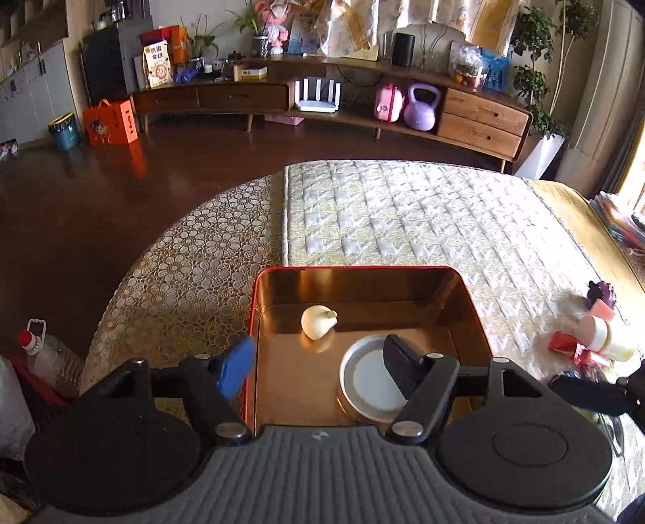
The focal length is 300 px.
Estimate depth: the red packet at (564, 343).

Maybe 25.8 cm.

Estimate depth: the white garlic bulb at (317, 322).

Maybe 25.4 cm.

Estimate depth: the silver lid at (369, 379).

Maybe 22.2 cm.

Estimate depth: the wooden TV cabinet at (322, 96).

Maybe 159.3 cm.

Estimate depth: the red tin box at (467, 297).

Maybe 23.7 cm.

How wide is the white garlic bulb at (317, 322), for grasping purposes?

About 3.0 cm across.

